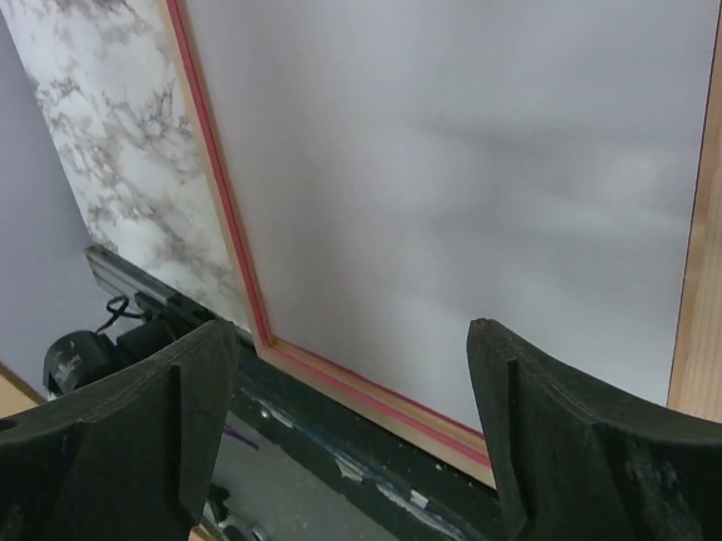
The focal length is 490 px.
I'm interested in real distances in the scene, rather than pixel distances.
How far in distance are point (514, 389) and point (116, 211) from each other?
628mm

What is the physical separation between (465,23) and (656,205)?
104mm

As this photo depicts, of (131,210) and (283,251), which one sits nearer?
(283,251)

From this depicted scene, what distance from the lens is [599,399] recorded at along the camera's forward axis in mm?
81

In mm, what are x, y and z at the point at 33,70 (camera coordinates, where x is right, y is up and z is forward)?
(-418, 254, 627)

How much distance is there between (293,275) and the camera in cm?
37.9

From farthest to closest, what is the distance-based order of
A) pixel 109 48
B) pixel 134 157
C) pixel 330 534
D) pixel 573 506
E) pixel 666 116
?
pixel 330 534
pixel 134 157
pixel 109 48
pixel 666 116
pixel 573 506

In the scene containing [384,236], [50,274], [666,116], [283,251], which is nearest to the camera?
[666,116]

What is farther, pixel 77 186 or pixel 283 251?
pixel 77 186

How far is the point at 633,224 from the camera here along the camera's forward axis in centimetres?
18.5

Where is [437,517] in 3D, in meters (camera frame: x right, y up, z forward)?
(0.058, -0.188, 0.374)

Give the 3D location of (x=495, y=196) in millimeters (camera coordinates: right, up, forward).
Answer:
(62, 34, 224)

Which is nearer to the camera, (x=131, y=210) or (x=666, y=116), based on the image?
(x=666, y=116)

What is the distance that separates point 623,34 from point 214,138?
11.66 inches

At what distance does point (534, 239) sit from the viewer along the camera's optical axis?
218 millimetres

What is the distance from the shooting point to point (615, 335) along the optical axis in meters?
0.210

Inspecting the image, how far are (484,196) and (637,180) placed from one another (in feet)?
0.220

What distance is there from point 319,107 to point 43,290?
0.704m

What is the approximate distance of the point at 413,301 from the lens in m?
0.293

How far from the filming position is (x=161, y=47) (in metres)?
0.378

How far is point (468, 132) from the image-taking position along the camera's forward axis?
22.0 centimetres

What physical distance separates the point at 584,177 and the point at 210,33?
0.854ft

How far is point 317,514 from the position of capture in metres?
0.551
